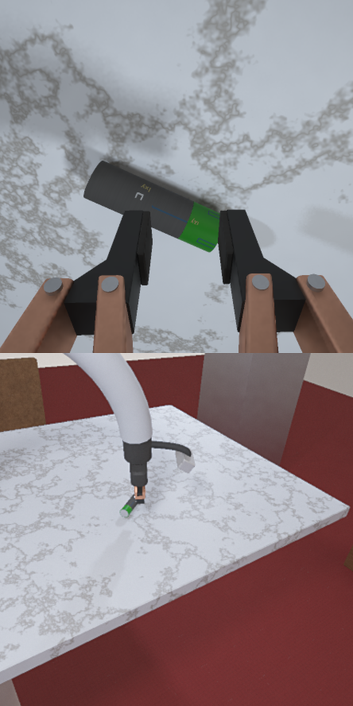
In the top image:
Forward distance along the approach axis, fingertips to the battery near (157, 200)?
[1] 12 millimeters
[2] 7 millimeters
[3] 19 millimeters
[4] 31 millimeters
[4] 31 millimeters
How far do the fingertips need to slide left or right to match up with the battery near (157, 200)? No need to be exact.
Left by 14 millimeters.
